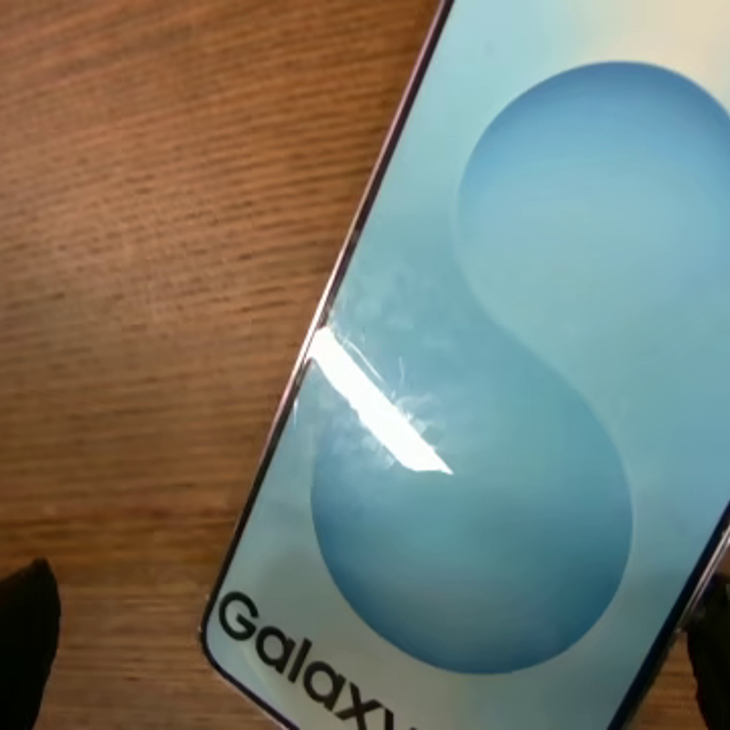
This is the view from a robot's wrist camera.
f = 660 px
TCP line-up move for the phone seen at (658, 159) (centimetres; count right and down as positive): +4, -6
